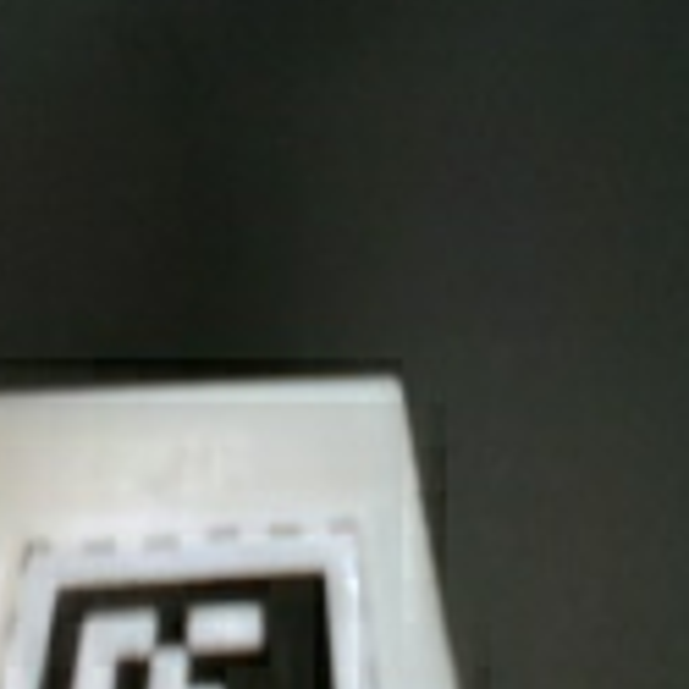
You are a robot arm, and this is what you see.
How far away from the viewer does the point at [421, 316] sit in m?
About 0.127 m
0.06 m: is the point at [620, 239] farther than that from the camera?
Yep
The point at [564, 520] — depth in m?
About 0.136 m
